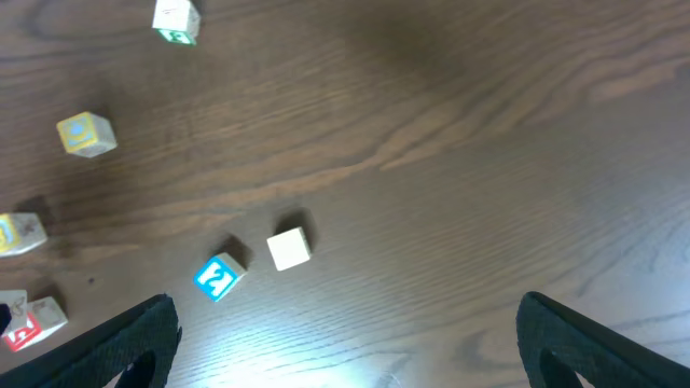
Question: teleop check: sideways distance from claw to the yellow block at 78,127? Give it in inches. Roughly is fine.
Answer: Left 9 inches.

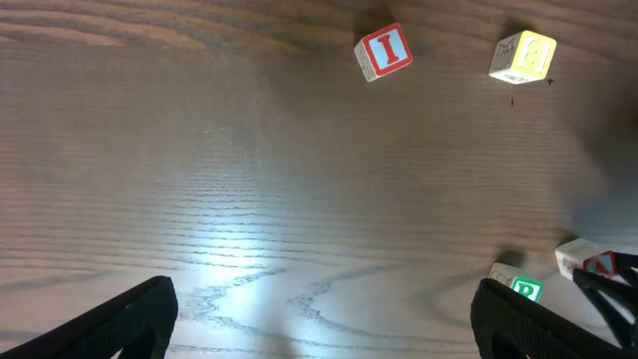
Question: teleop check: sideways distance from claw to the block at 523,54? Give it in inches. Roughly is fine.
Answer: Right 6 inches.

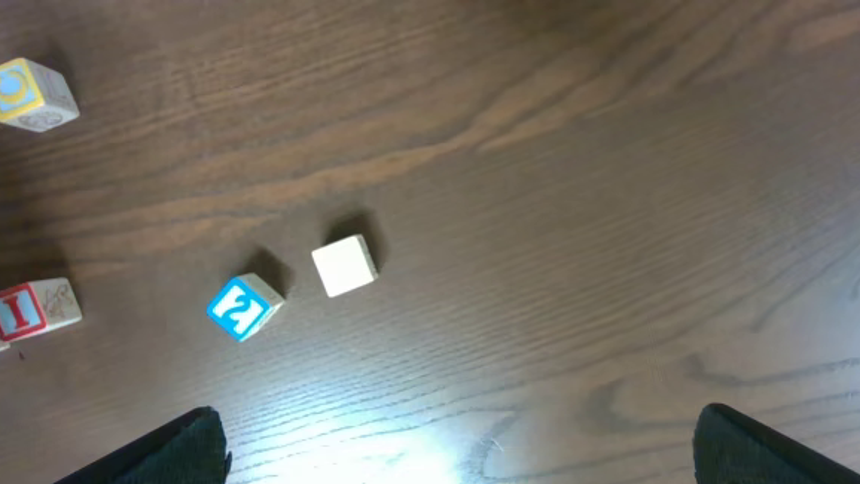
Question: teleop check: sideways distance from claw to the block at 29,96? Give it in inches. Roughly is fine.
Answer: Left 10 inches.

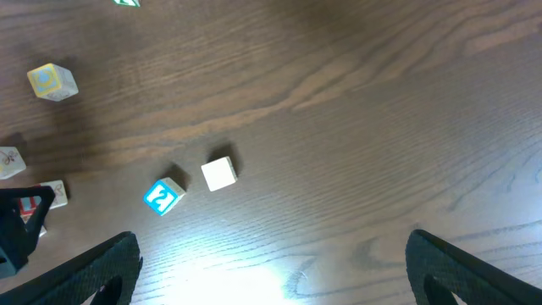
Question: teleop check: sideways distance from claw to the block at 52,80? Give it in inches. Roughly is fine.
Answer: Left 9 inches.

